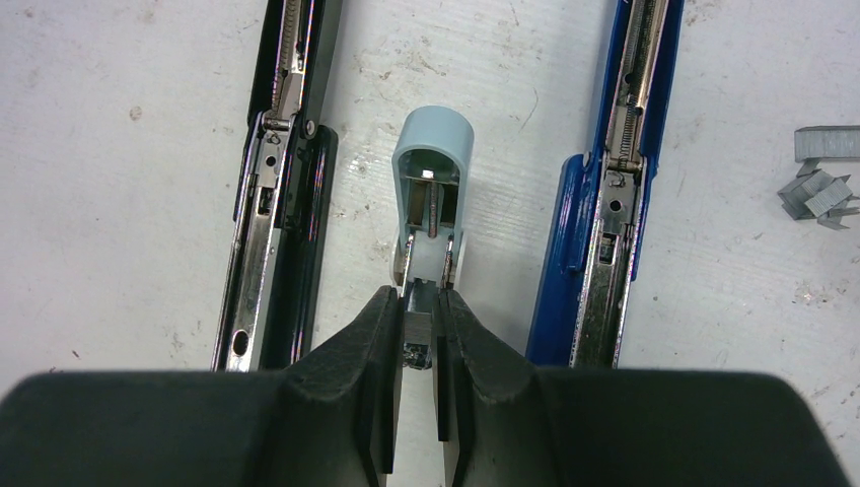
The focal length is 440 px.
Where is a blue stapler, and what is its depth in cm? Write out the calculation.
Position in the image: (607, 177)
Edge pixels: (562, 173), (649, 190)
Apparent size = √((649 − 562)² + (190 − 173)²) = 89 px
Physical size ≈ 3.4 cm
Depth = focal length × physical size / apparent size = 440 × 3.4 / 89 = 16.8 cm
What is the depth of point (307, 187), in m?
0.185
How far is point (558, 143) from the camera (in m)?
0.185
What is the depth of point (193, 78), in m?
0.204
